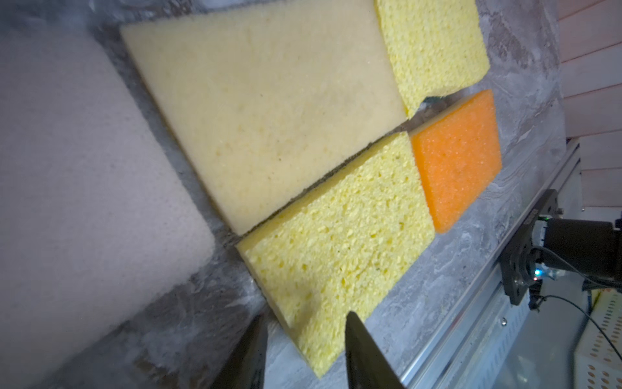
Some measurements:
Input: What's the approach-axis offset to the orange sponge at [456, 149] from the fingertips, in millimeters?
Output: 95 millimeters
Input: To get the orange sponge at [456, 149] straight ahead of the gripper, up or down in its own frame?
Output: up
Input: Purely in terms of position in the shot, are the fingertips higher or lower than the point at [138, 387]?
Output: higher
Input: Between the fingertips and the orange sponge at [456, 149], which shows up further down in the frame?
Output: the fingertips
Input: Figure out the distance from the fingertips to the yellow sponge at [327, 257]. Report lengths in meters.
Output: 0.028 meters
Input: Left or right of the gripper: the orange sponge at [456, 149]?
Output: right
